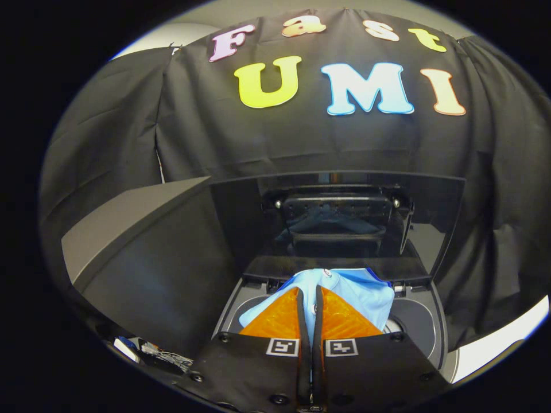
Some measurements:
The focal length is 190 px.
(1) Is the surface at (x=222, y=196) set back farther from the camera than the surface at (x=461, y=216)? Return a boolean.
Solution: false
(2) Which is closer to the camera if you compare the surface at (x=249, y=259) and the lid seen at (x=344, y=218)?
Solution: the lid seen at (x=344, y=218)
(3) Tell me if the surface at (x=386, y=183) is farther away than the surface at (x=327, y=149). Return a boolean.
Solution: false
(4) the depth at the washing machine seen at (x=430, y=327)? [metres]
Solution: 0.148 m
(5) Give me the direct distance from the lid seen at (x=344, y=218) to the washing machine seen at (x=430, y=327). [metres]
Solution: 0.248 m
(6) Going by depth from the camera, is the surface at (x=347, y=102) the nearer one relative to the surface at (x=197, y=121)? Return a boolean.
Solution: true
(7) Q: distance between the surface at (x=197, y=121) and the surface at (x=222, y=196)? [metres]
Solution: 0.778 m
